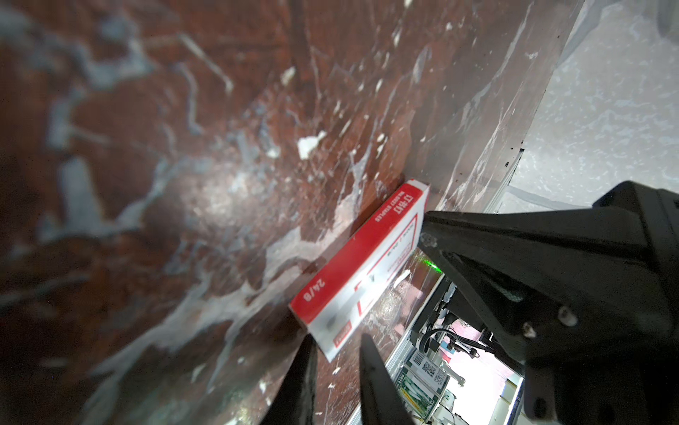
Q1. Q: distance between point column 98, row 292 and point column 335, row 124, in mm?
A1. Around 56 mm.

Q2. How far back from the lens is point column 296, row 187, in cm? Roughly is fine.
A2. Around 6 cm.

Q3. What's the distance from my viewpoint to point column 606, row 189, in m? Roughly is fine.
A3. Around 0.43 m.

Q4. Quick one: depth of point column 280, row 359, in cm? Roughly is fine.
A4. Around 9 cm.

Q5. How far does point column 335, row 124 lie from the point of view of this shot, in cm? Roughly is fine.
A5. Around 6 cm.

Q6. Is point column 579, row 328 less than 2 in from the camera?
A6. No.

